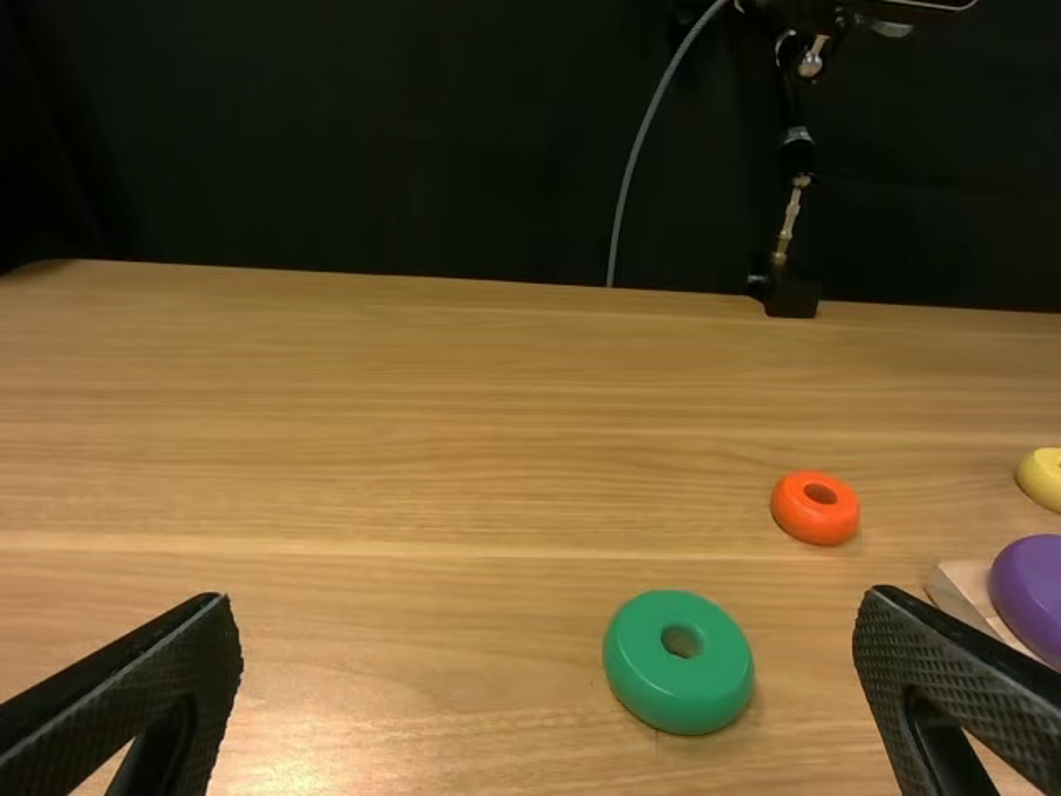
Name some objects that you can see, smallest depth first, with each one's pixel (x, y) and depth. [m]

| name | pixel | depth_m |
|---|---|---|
| green ring | [705, 690] | 0.229 |
| wooden block | [959, 587] | 0.285 |
| orange ring | [814, 508] | 0.325 |

